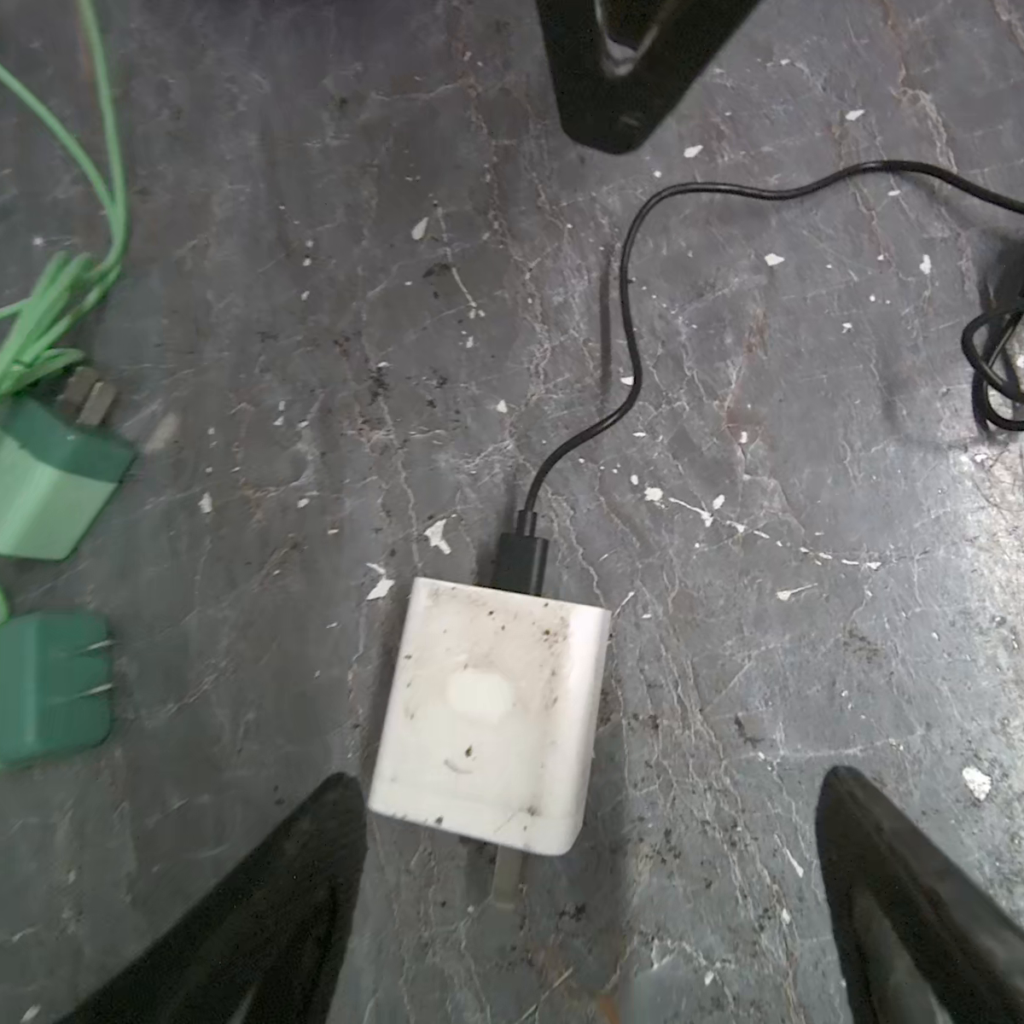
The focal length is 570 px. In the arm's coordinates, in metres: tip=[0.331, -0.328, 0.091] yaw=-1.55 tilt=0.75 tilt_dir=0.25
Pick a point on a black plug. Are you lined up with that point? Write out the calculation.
Black plug: at (521, 549)
Where the gripper would land if lowered vertically: (644, 744)
Gap right in the image ≈ -0.034 m
Gap up in the image ≈ 0.054 m
Image right, in the arm's axes = (cos(yaw), sin(yaw)) = (cos(-1.55), sin(-1.55)) = (0.021, -1.000)
Image up, in the arm's axes = (-sin(yaw), cos(yaw)) = (1.000, 0.021)
Move = gap right × image right + gap up × image up = -0.034 × (0.021, -1.000) + 0.054 × (1.000, 0.021) = (0.053, 0.035) m
Target = tip + move = (0.331, -0.328) + (0.053, 0.035) = (0.384, -0.293) m
Length of the move = √(0.053² + 0.035²) = 0.064 m
Lined up (within 0.02 m)? 0.064 ≥ 0.02, so no
